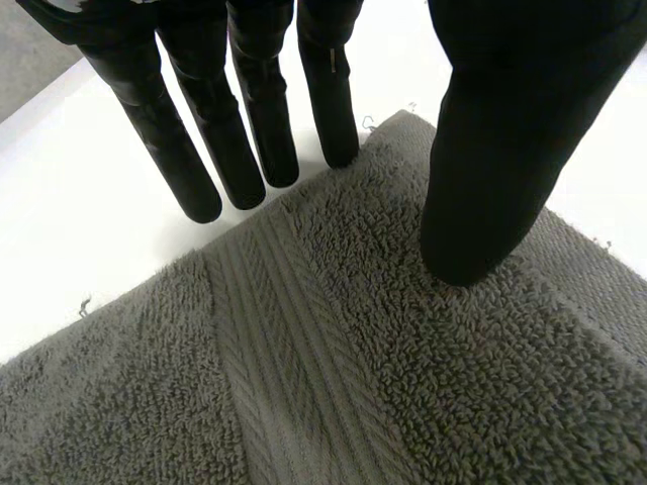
The distance from the camera to the spot at pixel (32, 117) is 47 centimeters.
In this image, the depth of the spot at pixel (18, 136) is roughly 45 centimeters.
The distance of the spot at pixel (18, 136) from the spot at pixel (32, 117) is about 4 centimeters.
